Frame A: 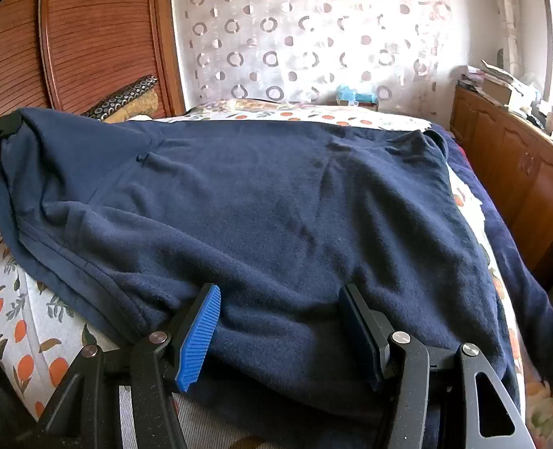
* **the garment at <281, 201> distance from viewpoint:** 172 mm
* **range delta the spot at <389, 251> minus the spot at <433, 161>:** -58 mm
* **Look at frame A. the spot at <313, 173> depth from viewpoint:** 199 mm
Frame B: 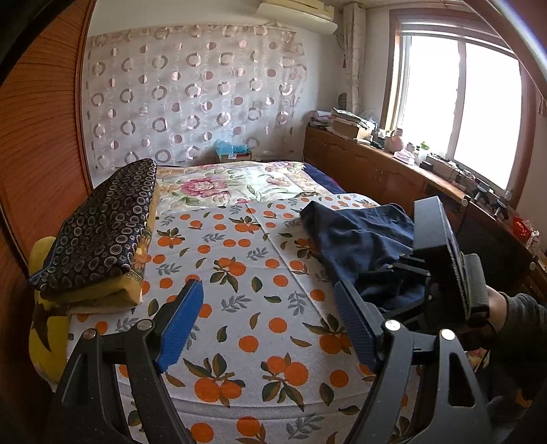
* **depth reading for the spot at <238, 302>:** 248 mm
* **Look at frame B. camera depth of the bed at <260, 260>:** 314 mm
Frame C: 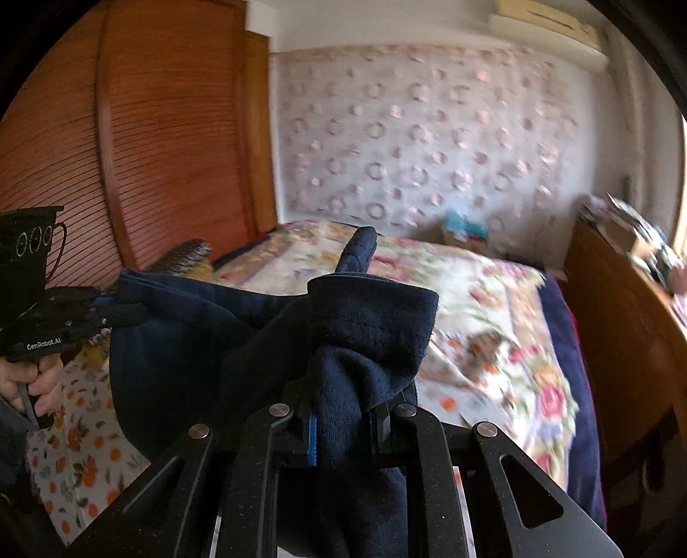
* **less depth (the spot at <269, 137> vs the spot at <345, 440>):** The spot at <345, 440>
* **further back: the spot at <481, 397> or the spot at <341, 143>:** The spot at <341, 143>
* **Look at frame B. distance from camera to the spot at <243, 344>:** 201 mm
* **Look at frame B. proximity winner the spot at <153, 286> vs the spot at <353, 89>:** The spot at <153, 286>
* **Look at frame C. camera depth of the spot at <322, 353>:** 95 mm
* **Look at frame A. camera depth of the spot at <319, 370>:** 85 mm
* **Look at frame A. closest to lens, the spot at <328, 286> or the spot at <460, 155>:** The spot at <328, 286>
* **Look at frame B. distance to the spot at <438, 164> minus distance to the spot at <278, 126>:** -831 mm
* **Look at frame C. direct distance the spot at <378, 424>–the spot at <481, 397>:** 426 mm
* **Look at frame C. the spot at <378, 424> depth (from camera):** 78 mm
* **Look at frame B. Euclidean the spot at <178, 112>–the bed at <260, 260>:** 1877 mm
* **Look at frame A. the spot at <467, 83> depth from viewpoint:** 1363 mm
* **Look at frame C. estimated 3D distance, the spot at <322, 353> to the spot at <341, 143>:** 2116 mm
